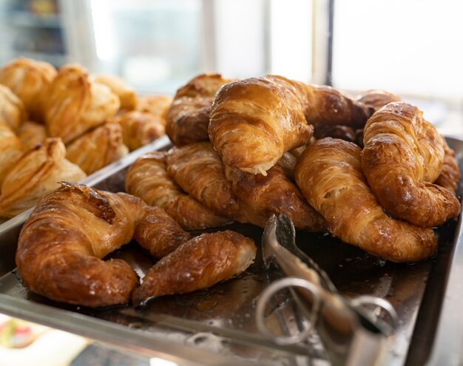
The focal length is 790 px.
| the stack of croissants near (233, 182) maximum length | 0.349 m |
